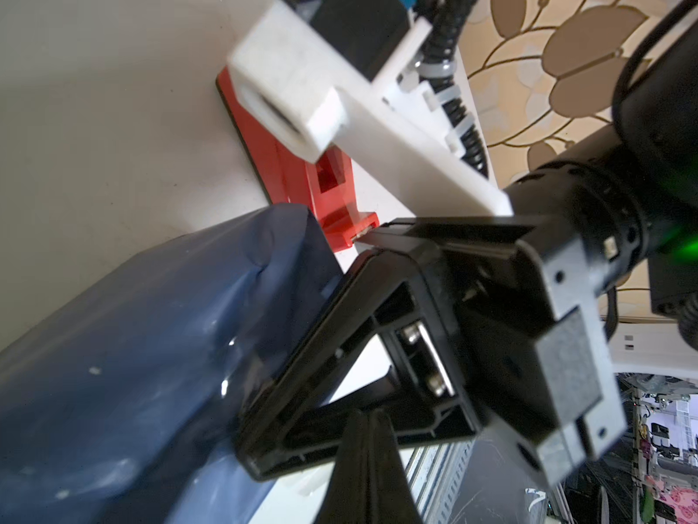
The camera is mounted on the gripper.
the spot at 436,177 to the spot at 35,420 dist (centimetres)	11.9
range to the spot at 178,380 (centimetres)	9.1
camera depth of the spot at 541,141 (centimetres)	56.3
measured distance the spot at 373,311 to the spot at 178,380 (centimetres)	6.1
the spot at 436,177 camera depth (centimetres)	8.8
